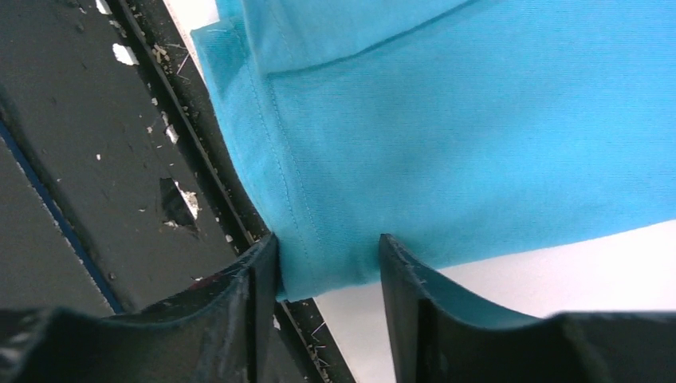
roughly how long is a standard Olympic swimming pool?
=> 50 metres
Would you say point (451, 116) lies more than 11 cm from where the camera is?
=> Yes.
Could you estimate how far the spot at pixel (96, 159) is from the camera?
=> 14 cm.
What's the depth to point (153, 108)?
=> 14 cm.
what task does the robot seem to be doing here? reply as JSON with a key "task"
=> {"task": "grasping or handling the corner of a piece of fabric"}
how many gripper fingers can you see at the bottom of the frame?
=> two fingers
At what distance from the camera does point (38, 55) appear?
=> 13 cm.
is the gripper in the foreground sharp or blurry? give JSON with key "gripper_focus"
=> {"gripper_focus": "blurry"}
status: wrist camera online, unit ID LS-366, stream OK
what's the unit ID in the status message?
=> The unit ID is LS-366.
